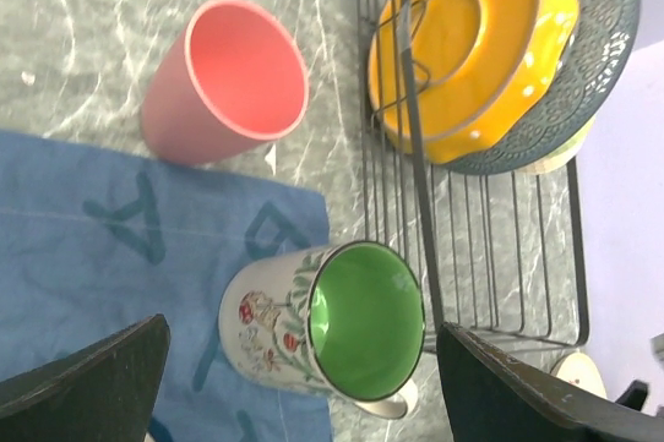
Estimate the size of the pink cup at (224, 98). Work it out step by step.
True size: about 11.1 cm
Opposite edges: (182, 163), (277, 21)
Size in the image = sqrt((277 - 182)^2 + (163 - 21)^2) = 171 px
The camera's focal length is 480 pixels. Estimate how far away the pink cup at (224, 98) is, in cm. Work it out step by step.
Depth = focal length * true size / size in the image = 480 * 11.1 / 171 = 31.2 cm
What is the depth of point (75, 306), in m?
0.287
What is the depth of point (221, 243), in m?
0.356
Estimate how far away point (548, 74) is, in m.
0.333
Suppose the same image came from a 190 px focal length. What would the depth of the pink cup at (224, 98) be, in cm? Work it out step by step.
Depth = focal length * true size / size in the image = 190 * 11.1 / 171 = 12.3 cm
